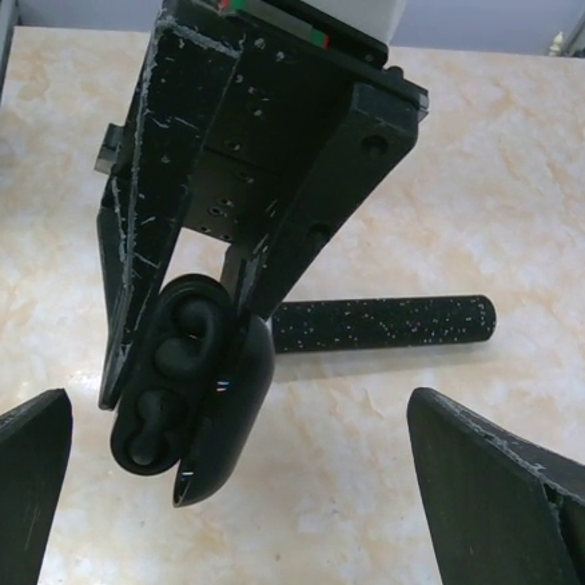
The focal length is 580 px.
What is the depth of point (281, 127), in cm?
17.2
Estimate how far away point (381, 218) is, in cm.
54.3
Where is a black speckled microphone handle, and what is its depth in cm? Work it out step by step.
Position in the image: (370, 323)
Edge pixels: (383, 299), (385, 347)
Apparent size = √((385 − 383)² + (347 − 299)²) = 48 px
Real size ≈ 3.7 cm
Depth = focal length × real size / apparent size = 580 × 3.7 / 48 = 44.7 cm
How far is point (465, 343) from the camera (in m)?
0.482
